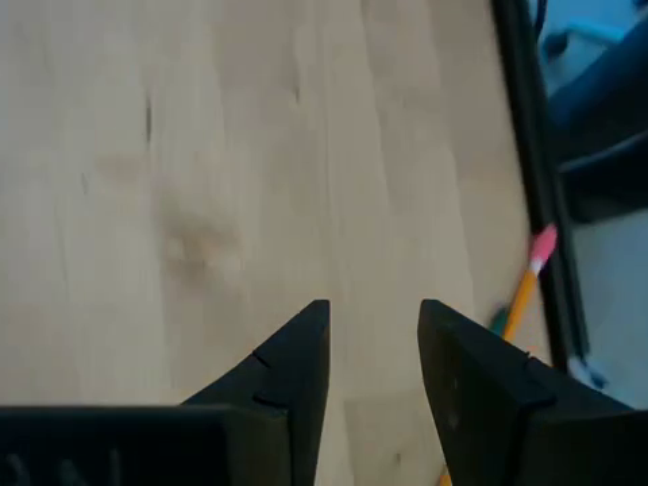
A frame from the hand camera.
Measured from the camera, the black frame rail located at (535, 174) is 29.2 cm away.
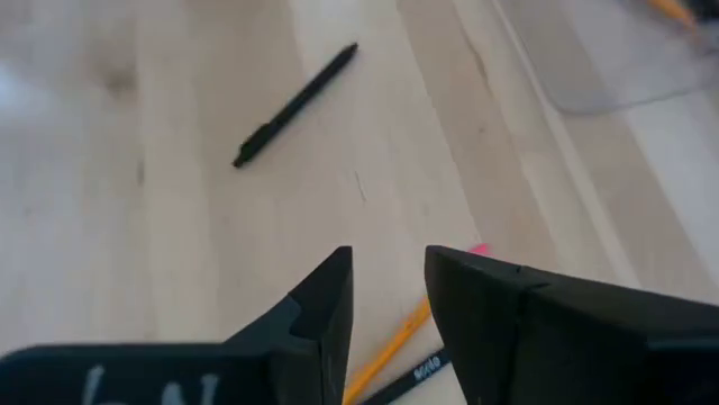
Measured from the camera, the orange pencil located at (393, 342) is 23.7 cm away.
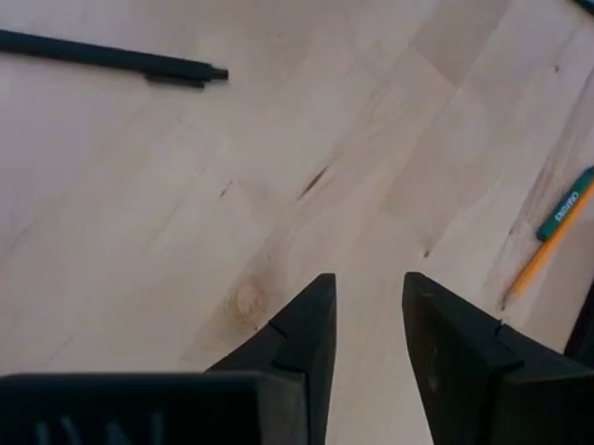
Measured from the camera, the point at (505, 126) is 28.6 cm away.
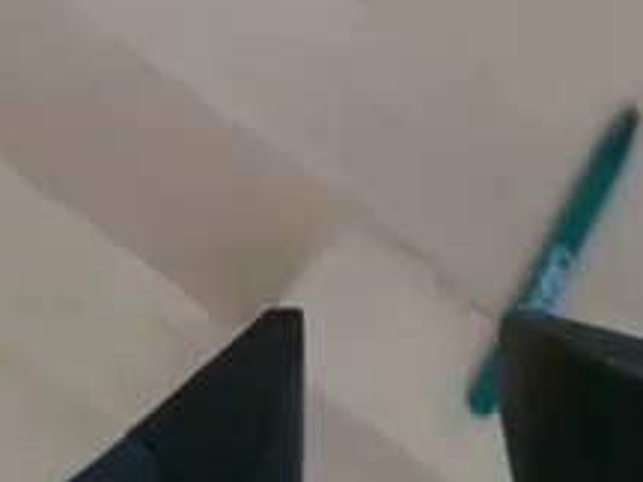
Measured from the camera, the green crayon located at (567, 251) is 24.1 cm away.
